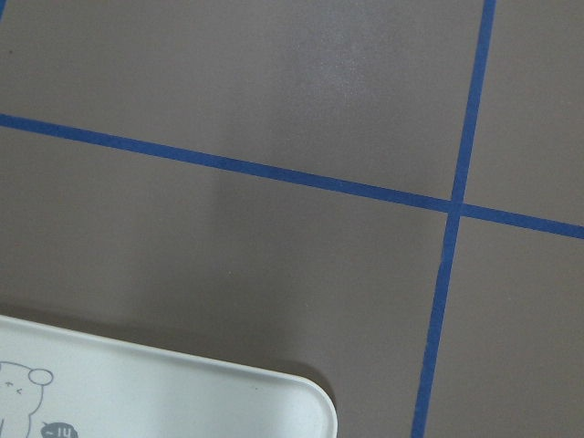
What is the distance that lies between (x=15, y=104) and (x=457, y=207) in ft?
1.21

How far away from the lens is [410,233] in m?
0.33

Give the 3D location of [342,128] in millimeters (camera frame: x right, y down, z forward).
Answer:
(41, -72, 340)

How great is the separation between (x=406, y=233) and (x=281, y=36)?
0.625 feet

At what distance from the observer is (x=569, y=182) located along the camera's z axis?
13.25 inches

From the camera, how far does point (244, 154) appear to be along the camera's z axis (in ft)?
1.11

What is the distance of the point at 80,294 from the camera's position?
33.1cm

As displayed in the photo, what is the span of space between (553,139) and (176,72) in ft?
1.02

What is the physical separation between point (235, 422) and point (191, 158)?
0.685ft

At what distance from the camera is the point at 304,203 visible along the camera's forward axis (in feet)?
1.10

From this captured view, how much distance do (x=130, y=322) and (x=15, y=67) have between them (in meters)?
0.23

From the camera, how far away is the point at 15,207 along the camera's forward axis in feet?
1.10

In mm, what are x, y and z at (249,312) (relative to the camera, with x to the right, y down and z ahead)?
(-33, 75, 330)

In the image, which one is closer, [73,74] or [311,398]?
[311,398]

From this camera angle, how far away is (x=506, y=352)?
327 mm

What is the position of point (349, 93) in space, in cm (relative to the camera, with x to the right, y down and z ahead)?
(4.7, -10.1, 34.3)

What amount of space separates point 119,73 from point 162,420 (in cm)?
27.7

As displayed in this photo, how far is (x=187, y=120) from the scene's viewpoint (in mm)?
341

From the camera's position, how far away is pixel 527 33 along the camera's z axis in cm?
34.6

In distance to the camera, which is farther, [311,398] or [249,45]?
[249,45]
